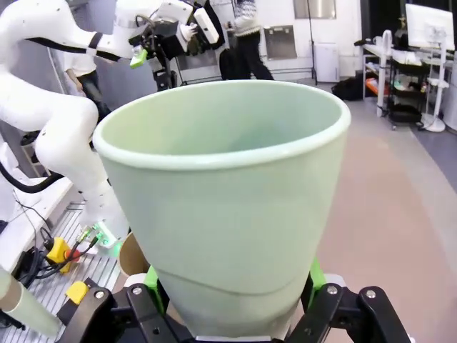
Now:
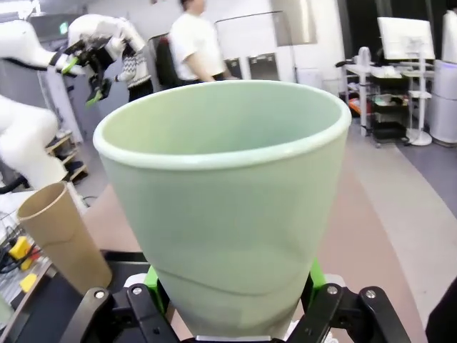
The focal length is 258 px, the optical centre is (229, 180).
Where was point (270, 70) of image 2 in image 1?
[287, 41]
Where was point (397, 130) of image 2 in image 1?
[412, 114]
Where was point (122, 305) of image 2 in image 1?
on the gripper
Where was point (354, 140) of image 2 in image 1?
[370, 119]
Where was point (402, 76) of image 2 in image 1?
[422, 63]
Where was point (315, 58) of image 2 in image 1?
[332, 33]
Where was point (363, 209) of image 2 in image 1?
[427, 231]
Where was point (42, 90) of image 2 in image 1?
[49, 60]
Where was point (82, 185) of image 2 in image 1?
hidden
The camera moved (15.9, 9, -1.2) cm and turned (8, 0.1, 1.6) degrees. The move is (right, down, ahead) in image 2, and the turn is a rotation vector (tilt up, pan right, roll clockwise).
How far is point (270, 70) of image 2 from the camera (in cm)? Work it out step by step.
In image 1: (287, 41)
Lens distortion: too large to triangulate
Estimated depth ≈ 359.4 cm
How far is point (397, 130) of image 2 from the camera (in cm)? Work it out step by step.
In image 1: (412, 114)
Lens distortion: too large to triangulate
Estimated depth ≈ 221.6 cm
